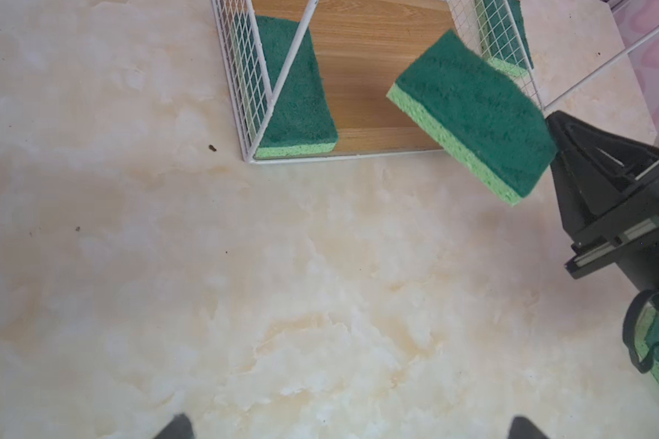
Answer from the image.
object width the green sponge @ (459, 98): 11.0 cm
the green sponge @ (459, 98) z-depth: 25.4 cm
